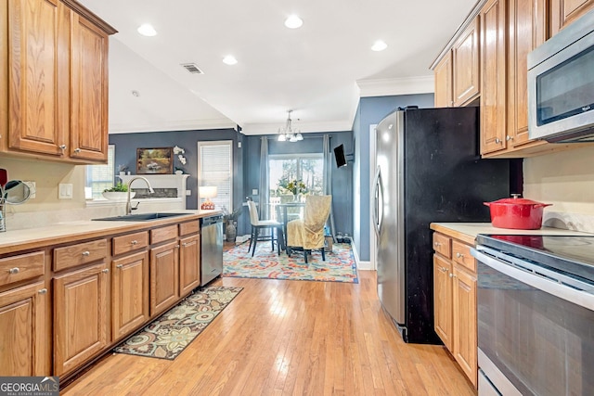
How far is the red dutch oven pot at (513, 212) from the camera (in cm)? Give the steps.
Edges: (484, 202), (551, 205)
True size ≈ 39.1 cm
Size in pixels = √((551 − 484)² + (205 − 202)²) = 67 px
Focal length ≈ 290 px
Depth = focal length × true size ÷ size in pixels = 290 × 39.1 ÷ 67 = 169.2 cm
